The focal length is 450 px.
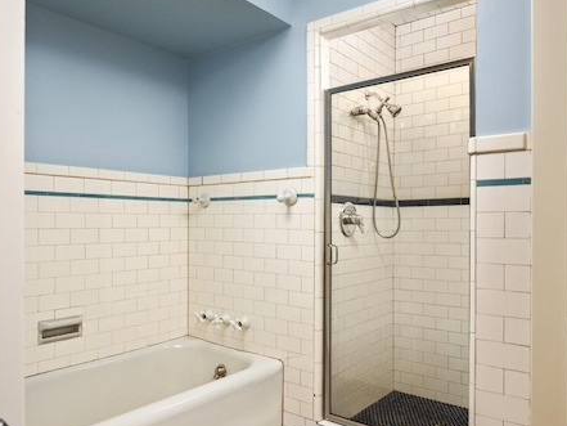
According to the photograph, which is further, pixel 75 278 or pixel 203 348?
pixel 203 348

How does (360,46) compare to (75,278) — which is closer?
(75,278)

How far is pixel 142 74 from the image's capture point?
8.89 feet

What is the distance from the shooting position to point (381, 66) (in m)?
3.11

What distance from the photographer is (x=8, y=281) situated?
0.55m

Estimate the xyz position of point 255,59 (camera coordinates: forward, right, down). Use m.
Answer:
(2.67, -0.17, -0.91)

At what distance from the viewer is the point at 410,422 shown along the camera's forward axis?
2475 mm

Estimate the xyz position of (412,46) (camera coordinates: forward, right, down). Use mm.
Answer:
(3200, 885, -1149)

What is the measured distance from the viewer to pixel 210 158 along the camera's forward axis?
9.36 feet

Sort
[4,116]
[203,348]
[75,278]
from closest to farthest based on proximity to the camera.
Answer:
1. [4,116]
2. [75,278]
3. [203,348]

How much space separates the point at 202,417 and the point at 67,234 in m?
1.16

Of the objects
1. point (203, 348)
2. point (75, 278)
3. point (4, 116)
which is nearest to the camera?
point (4, 116)

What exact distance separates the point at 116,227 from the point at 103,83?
32.4 inches

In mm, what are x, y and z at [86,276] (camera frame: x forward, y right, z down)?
(2354, -1070, 342)

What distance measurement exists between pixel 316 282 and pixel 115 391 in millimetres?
1262

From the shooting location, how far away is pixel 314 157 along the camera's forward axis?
2.41 meters

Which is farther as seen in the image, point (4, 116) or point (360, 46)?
point (360, 46)

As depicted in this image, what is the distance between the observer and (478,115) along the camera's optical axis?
1.71 m

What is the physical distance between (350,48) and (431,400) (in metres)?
2.24

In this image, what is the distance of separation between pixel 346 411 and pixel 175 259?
1371mm

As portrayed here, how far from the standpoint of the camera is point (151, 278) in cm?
269

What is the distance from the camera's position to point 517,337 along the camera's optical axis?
5.22 feet

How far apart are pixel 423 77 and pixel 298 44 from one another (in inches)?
28.1
